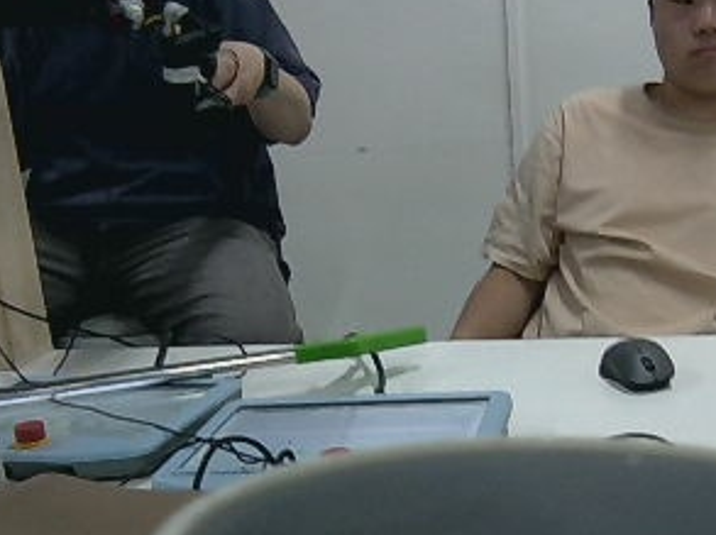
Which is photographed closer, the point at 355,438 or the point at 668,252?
the point at 355,438

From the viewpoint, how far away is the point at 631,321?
5.117ft

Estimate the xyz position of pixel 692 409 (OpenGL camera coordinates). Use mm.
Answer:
(333, -140, -1096)

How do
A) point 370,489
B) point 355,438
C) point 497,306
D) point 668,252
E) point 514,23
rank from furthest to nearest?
point 514,23
point 497,306
point 668,252
point 355,438
point 370,489

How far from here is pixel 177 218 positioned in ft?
5.898

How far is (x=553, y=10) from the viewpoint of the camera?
249.1 cm

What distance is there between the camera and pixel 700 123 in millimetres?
1665

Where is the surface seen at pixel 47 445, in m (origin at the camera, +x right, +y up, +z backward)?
(-0.296, -0.172, -1.099)

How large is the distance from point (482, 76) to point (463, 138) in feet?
0.469

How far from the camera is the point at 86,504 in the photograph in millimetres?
763

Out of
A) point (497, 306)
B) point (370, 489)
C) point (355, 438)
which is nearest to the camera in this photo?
point (370, 489)

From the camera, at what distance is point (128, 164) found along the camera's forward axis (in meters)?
1.806

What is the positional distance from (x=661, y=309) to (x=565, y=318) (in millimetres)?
149

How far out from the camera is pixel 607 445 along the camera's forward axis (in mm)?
152

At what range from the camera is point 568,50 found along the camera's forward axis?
2503mm

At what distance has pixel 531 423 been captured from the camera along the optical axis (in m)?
1.104

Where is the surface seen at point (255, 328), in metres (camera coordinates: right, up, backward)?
(-0.141, -0.085, -1.575)

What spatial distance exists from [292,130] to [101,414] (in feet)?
2.488

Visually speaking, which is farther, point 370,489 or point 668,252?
point 668,252

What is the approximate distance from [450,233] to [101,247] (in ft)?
3.451

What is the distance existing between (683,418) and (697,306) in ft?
1.648

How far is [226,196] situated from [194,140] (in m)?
0.099
